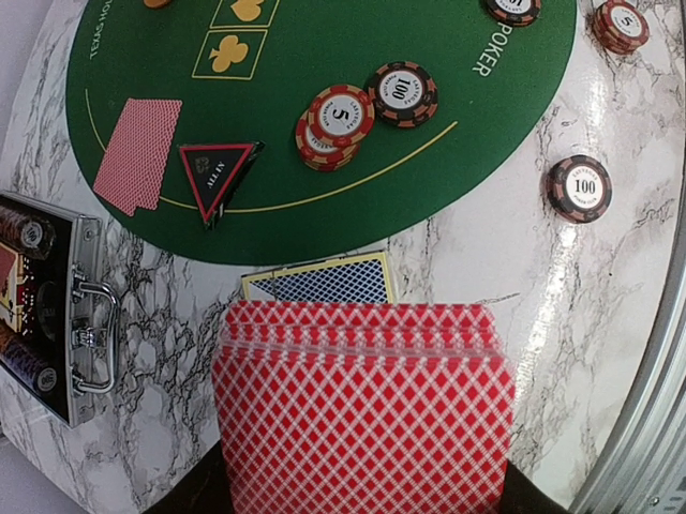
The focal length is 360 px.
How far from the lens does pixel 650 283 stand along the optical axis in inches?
7.26

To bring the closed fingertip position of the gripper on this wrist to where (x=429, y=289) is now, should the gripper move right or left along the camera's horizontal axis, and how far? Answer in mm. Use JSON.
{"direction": "right", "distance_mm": 47}

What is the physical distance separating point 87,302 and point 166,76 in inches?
8.09

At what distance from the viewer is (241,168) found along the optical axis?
225 mm

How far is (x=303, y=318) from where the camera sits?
7.2 cm

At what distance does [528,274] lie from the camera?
0.664 ft

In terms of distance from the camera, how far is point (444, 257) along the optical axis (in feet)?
0.697

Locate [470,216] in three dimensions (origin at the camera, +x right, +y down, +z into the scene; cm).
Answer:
(7.2, -2.9, 20.8)

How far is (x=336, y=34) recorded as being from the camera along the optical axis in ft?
0.702

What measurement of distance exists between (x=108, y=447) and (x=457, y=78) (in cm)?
45.1

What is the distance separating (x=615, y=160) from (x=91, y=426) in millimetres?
517

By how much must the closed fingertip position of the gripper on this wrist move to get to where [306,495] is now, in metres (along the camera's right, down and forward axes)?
(-0.010, -0.004, -0.027)

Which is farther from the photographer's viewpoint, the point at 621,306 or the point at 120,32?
the point at 120,32

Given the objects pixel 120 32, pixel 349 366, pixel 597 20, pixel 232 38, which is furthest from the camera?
pixel 120 32

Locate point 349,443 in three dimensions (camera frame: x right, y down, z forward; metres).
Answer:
(0.000, 0.034, 0.063)

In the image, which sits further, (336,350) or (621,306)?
(621,306)

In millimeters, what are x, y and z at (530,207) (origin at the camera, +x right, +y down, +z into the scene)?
(110, -35, 200)

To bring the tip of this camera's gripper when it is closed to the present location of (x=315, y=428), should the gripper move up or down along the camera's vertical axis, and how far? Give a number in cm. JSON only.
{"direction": "up", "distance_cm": 2.2}

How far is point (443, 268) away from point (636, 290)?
137mm

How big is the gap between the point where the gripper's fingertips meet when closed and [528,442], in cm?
18.2

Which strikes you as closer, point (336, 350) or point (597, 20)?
point (336, 350)

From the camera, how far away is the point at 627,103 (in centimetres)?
17.9

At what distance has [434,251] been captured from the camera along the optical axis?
213 mm

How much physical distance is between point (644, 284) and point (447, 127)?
16.9cm

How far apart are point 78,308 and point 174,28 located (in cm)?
25.5

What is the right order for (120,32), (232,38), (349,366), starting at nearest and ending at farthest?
(349,366), (232,38), (120,32)

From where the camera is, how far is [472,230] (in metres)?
0.208
